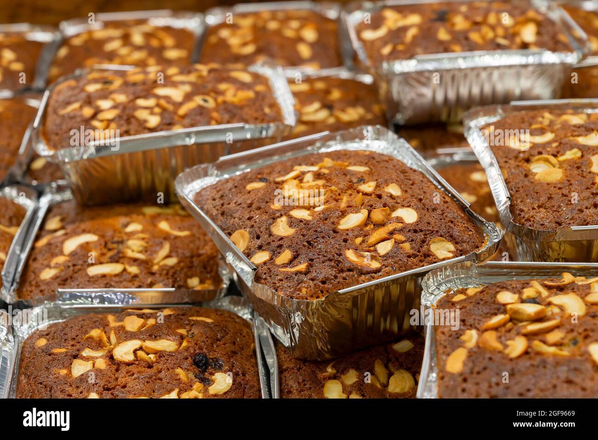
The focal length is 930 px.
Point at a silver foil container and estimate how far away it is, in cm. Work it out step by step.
Position in the image: (342, 306)
Edge pixels: (215, 162), (410, 325)
Span in the image = √((410 − 215)² + (325 − 162)²) = 254 px
Real span ≈ 10.7 cm
Distance from the camera = focal length × real span / span in the image = 930 × 10.7 / 254 = 39.2 cm
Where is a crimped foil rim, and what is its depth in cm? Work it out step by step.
Position in the image: (335, 142)
Edge pixels: (181, 202), (502, 233)
Span in the image = √((502 − 181)² + (233 − 202)²) = 322 px
Real span ≈ 15.0 cm
Distance from the camera = focal length × real span / span in the image = 930 × 15.0 / 322 = 43.3 cm
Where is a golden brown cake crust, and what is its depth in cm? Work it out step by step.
Position in the image: (341, 222)
Edge pixels: (197, 203), (477, 227)
Span in the image = √((477 − 197)² + (227 − 203)²) = 281 px
Real span ≈ 12.1 cm
Distance from the camera = focal length × real span / span in the image = 930 × 12.1 / 281 = 40.0 cm
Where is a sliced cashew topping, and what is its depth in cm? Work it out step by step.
Position in the image: (526, 311)
Edge pixels: (506, 310), (546, 312)
Span in the image = √((546 − 506)² + (312 − 310)²) = 40 px
Real span ≈ 1.5 cm
Distance from the camera = focal length × real span / span in the image = 930 × 1.5 / 40 = 34.9 cm
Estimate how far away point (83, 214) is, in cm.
49.3
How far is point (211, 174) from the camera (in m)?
0.45
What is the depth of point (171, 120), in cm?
47.7
